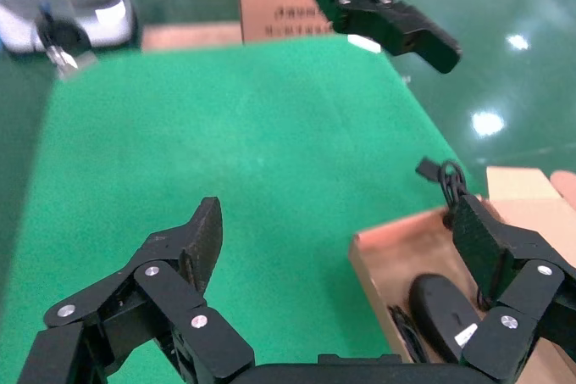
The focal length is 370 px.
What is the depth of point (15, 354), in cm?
35.4
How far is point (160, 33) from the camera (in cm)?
192.5
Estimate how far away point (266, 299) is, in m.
0.408
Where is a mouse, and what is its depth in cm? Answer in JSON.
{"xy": [446, 308], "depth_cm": 37.3}
